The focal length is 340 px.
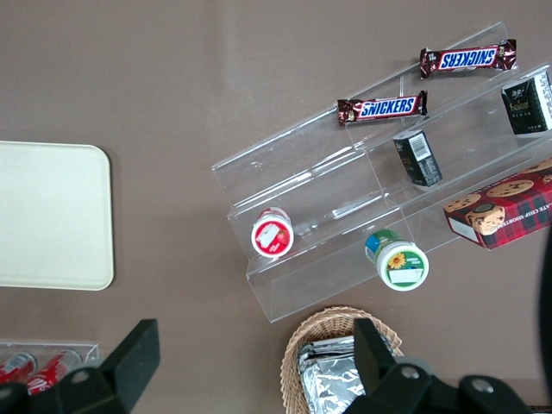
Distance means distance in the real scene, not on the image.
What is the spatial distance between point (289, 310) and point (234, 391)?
26.9 cm

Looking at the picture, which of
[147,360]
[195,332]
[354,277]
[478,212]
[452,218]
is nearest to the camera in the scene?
[147,360]

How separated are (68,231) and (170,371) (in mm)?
313

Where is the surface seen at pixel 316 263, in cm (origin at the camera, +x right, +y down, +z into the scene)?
(6.1, 10.1, 58.7)

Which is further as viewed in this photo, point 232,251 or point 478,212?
point 232,251

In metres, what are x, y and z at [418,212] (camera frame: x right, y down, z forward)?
(0.209, 0.012, 0.522)

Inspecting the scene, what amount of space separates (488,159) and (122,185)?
1.989 feet

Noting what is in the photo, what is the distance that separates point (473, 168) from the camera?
55.3 centimetres

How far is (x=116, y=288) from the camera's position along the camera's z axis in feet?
2.03

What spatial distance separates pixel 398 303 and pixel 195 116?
477mm

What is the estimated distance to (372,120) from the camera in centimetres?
52.6

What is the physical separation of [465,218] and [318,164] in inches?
9.71

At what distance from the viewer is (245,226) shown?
1.865ft

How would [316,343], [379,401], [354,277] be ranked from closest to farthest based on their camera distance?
[379,401], [354,277], [316,343]

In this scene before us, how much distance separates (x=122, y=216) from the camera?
593 millimetres

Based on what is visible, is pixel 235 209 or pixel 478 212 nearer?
pixel 478 212

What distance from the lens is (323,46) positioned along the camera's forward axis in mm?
540

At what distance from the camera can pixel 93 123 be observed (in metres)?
0.57

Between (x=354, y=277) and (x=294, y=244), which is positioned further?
(x=294, y=244)

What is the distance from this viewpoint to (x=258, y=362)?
634 millimetres

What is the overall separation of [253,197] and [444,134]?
328mm

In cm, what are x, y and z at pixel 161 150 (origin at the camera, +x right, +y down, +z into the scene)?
(-20.0, -9.0, 57.2)

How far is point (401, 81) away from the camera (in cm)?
54.4
